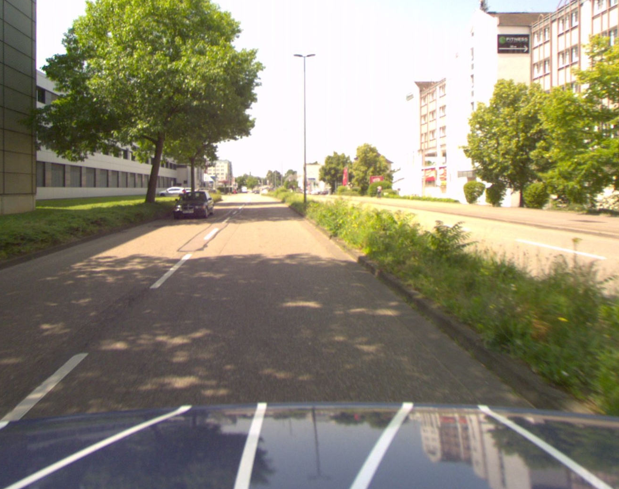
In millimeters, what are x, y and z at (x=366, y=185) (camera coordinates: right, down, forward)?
(8805, -9769, 70759)

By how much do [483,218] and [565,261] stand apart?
12562 millimetres

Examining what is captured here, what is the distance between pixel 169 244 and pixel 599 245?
1220 cm

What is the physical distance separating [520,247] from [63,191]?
38.9 metres

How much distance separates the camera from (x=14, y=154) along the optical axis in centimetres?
2063

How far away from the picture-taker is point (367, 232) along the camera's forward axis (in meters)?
9.87

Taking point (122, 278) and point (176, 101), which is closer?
point (122, 278)

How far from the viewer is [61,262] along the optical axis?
944 cm

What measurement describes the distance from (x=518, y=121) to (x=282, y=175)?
137 ft

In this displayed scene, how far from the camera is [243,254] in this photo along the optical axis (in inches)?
411

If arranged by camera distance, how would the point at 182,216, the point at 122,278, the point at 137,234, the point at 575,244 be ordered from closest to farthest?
1. the point at 122,278
2. the point at 575,244
3. the point at 137,234
4. the point at 182,216

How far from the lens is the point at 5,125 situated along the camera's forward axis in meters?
19.7

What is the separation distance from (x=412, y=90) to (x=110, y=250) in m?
69.2

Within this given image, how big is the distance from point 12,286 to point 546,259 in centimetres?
1106

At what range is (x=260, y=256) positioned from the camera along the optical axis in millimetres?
10163

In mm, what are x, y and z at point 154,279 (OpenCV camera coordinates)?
(-2912, 632, 7856)

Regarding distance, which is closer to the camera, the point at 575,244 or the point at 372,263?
the point at 372,263

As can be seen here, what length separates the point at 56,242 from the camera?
1077cm

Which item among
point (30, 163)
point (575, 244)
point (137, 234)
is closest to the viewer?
point (575, 244)

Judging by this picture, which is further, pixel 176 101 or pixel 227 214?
pixel 227 214

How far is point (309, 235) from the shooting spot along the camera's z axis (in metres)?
13.9

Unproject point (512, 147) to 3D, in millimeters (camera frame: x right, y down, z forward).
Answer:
(12061, -6023, 27126)

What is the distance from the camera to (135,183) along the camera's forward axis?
202 feet
